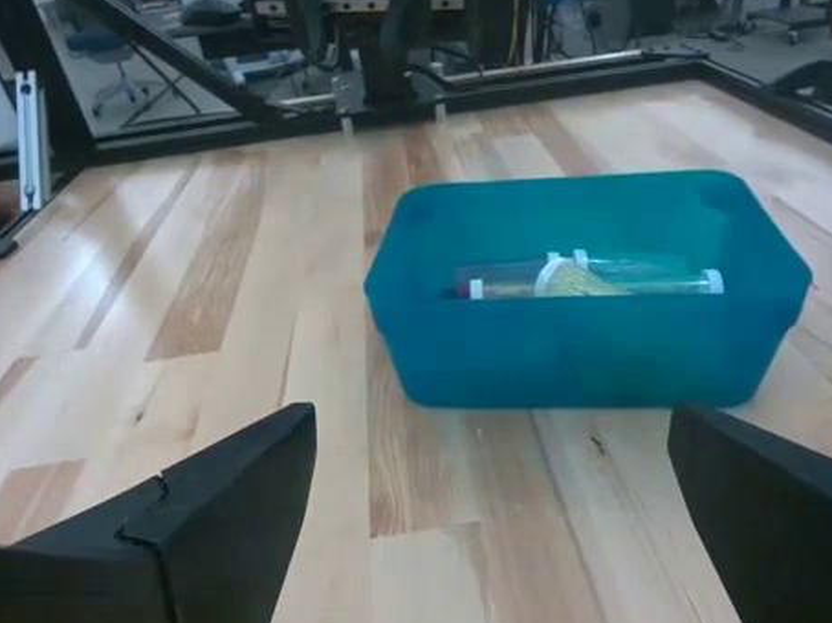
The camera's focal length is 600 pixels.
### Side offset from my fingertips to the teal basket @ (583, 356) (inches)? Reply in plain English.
In the left-right direction, the teal basket @ (583, 356) is displaced from the claw by 2.1 inches right.

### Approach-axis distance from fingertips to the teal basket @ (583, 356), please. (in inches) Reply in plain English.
Along the tool axis, the teal basket @ (583, 356) sits beyond the tool tip by 5.6 inches.

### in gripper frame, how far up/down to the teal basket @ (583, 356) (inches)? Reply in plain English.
In the gripper frame, the vertical correction needed to align with the teal basket @ (583, 356) is 1.9 inches down.

